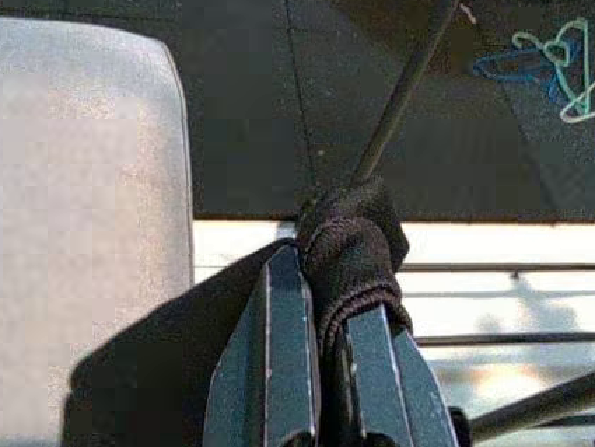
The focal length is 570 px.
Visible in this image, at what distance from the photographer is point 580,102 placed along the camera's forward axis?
124.2cm

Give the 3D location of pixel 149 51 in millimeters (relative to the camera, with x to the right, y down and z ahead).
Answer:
(-159, -185, 593)

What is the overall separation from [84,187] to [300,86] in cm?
68.3

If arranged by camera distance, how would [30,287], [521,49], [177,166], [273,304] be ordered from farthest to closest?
1. [521,49]
2. [177,166]
3. [30,287]
4. [273,304]

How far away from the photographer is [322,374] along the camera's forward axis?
79 millimetres

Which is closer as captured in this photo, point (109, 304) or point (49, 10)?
point (109, 304)

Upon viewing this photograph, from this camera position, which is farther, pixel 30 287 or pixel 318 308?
pixel 30 287

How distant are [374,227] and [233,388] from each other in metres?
0.04

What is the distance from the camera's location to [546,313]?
38.46 inches

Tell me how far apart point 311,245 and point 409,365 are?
24 mm

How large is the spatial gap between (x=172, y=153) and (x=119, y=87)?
85 millimetres

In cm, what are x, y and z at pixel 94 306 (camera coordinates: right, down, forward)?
(-15.3, 6.2, 42.7)

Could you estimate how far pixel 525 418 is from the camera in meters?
0.40

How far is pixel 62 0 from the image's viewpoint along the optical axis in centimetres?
106.9

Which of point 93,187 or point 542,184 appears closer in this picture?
point 93,187

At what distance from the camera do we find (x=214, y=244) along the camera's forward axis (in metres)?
0.87

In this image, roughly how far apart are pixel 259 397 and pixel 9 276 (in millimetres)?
412

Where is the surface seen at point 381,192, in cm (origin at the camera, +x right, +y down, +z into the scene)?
(1.6, -0.6, 10.8)

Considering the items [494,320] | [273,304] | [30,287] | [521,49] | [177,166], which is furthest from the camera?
[521,49]

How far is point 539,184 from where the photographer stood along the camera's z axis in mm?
1106

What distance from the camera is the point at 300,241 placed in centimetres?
9.6

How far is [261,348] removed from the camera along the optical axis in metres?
0.08

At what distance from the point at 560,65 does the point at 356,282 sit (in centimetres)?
139.5
